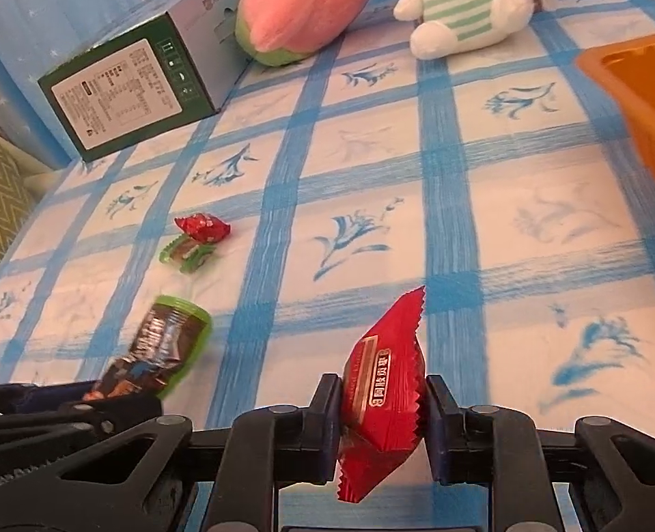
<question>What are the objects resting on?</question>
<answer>They are on a table covered with a blue and white cloth.</answer>
<question>At what distance from the camera does point (639, 88) appear?</question>
<answer>about 9.7 inches</answer>
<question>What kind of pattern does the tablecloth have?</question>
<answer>It has blue crossing stripes on white, with leafy plant designs in the squares.</answer>
<question>how far away is point (565, 40) from the camera in this shot</question>
<answer>about 15.3 inches</answer>
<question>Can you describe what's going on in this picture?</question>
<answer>A black gripper is holding a shiny red wrapped packet above a table. Other small wrapped items lie on the cloth to the left, one of them in a brown and green wrapper. A dark green and white box, soft-looking toys and part of an orange container are toward the back.</answer>
<question>nearer the camera? point (26, 449) or point (604, 239)</question>
<answer>point (26, 449)</answer>
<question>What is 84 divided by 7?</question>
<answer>It's 12.</answer>
